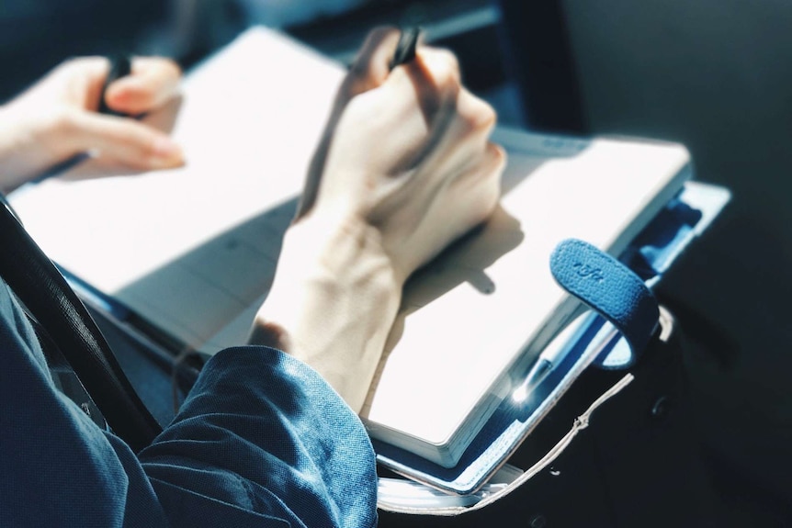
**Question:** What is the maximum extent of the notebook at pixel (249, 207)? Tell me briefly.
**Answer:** Roughly 27.0 cm.

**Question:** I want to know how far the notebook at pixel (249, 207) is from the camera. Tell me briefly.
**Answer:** It's about 54.6 cm away.

